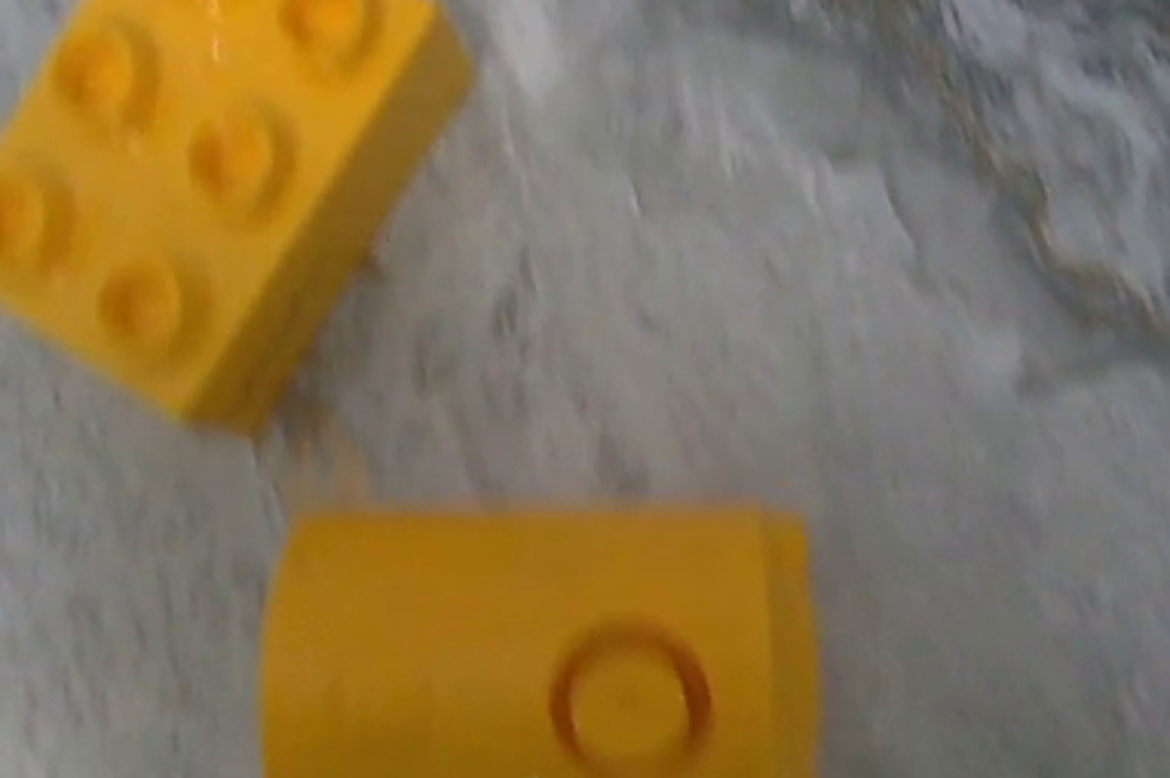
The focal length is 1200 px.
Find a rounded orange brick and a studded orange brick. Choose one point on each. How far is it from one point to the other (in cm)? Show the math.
Rounded orange brick: pixel (537, 681), depth ≈ 9.9 cm
Studded orange brick: pixel (200, 136), depth ≈ 11.2 cm
Difference across the image ≈ 5.9 cm
Depth difference = 11.2 − 9.9 = 1.3 cm
Total distance = √(difference across the image² + depth difference²) = √(5.9² + 1.3²) = 6.0 cm
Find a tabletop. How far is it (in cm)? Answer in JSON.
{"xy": [1073, 519], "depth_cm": 12.4}
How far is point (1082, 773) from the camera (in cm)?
12.3
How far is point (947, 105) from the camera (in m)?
0.127
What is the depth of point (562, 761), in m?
0.099
